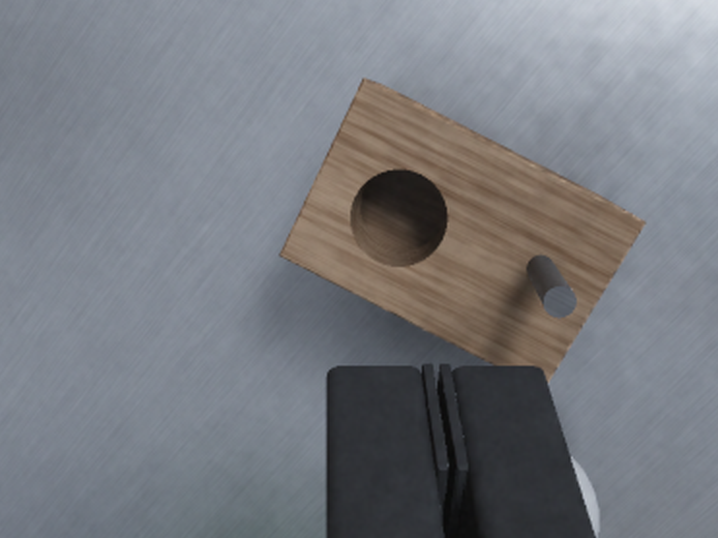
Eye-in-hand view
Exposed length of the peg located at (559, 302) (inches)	1.2
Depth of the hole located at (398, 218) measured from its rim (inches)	0.9
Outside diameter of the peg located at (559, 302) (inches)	0.2
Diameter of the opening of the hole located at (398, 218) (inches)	0.8
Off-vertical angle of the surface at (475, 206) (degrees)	90
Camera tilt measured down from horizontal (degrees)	78
